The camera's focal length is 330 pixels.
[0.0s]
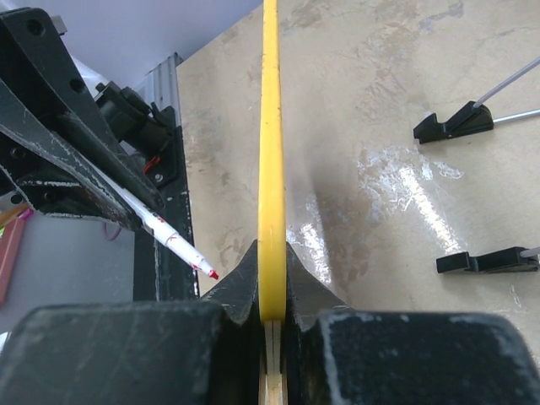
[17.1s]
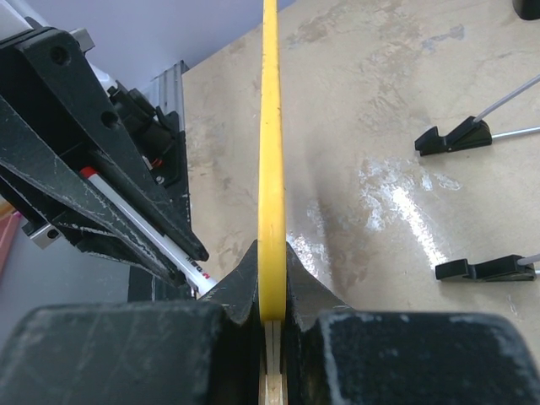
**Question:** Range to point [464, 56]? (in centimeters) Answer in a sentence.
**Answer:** It's 42.5 cm away.

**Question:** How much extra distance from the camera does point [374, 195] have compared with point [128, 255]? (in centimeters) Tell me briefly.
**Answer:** Around 20.9 cm, I think.

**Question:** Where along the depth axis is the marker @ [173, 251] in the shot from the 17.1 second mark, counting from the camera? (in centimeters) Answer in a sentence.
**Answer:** It's 15.3 cm away.

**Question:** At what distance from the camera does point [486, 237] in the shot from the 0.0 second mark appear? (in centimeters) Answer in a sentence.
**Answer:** It's about 29.6 cm away.

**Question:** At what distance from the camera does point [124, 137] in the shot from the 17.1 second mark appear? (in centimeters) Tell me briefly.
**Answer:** Looks like 15.8 cm.

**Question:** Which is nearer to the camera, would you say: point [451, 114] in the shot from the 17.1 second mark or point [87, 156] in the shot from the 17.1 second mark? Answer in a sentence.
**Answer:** The closer one is point [87, 156] in the shot from the 17.1 second mark.

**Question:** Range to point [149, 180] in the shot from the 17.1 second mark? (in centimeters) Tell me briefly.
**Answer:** 15.7 cm or so.

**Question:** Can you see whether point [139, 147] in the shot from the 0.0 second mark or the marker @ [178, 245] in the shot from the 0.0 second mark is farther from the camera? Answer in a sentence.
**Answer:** Point [139, 147] in the shot from the 0.0 second mark is farther.

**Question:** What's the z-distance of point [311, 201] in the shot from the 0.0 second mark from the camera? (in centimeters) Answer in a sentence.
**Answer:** That's 40.5 cm.

